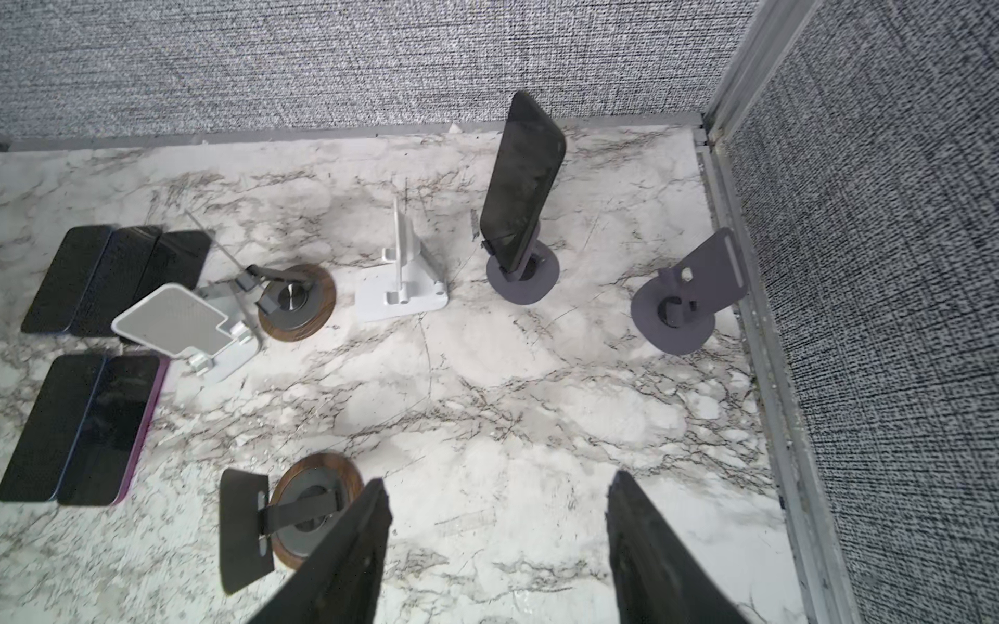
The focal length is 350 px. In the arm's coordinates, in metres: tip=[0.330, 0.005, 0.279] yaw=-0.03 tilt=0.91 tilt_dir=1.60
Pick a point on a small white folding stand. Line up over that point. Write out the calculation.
Small white folding stand: pixel (192, 328)
Where the gripper would land: (501, 481)
Gap right in the picture: about -0.319 m
Gap up in the picture: about 0.138 m
Picture right, in the arm's axes = (cos(yaw), sin(yaw)) = (cos(-0.03), sin(-0.03)) = (1.000, -0.030)
Picture up, in the arm's axes = (-sin(yaw), cos(yaw)) = (0.030, 1.000)
Move = gap right * picture right + gap up * picture up = -0.319 * (1.000, -0.030) + 0.138 * (0.030, 1.000) = (-0.315, 0.148) m
Target = tip + move = (0.330, 0.005) + (-0.315, 0.148) = (0.015, 0.153) m
Distance to move = sqrt((-0.315)^2 + 0.148^2) = 0.348 m
Lined up already (within 0.02 m)? 0.348 >= 0.02, so no
